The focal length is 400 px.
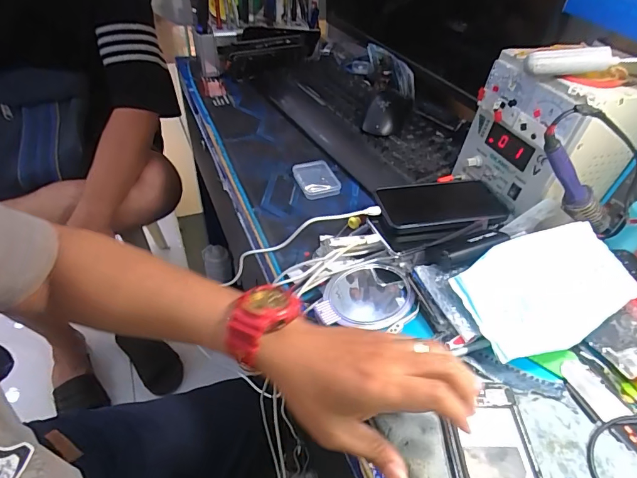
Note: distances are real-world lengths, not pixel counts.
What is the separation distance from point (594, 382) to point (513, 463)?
0.448 ft

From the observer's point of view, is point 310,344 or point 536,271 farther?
point 536,271

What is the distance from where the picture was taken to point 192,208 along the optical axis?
1280 mm

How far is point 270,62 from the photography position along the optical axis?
0.81 meters

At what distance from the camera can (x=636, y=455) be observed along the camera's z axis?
1.099ft

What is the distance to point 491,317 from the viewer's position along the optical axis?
39.1 centimetres

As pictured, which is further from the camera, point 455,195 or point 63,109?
point 63,109

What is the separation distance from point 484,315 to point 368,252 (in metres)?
0.15

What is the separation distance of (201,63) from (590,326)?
32.65 inches

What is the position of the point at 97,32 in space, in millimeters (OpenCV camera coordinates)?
(-443, -413, 835)

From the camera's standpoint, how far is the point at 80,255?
1.165 feet

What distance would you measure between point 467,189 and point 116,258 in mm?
422

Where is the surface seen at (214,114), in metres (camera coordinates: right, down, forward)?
(-0.193, -0.231, 0.759)

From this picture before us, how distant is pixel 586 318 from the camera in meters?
0.39

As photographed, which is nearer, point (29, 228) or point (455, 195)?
point (29, 228)

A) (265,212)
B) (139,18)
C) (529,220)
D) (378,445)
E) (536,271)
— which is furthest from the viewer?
(139,18)

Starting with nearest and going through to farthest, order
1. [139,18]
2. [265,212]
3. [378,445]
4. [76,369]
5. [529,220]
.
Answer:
1. [378,445]
2. [529,220]
3. [265,212]
4. [139,18]
5. [76,369]

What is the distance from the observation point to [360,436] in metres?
0.29

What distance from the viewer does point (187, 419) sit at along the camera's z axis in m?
0.56

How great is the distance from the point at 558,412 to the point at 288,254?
327 mm

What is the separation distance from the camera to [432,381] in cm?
27.7

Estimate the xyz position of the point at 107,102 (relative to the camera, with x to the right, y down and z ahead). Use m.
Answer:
(-0.449, -0.290, 0.882)

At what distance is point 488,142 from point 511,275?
0.20 m
